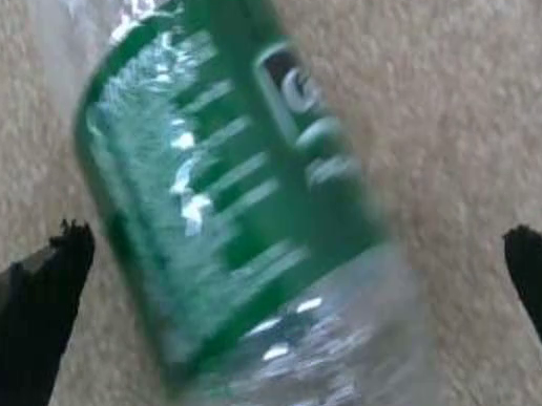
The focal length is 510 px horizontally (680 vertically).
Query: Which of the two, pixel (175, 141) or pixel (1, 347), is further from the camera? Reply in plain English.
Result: Farther: pixel (175, 141)
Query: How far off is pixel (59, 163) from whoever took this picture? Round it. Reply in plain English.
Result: 6 inches or so.
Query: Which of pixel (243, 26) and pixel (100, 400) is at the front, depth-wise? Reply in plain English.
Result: Pixel (243, 26) is closer to the camera.
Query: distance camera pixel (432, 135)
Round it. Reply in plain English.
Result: About 7 inches from the camera.
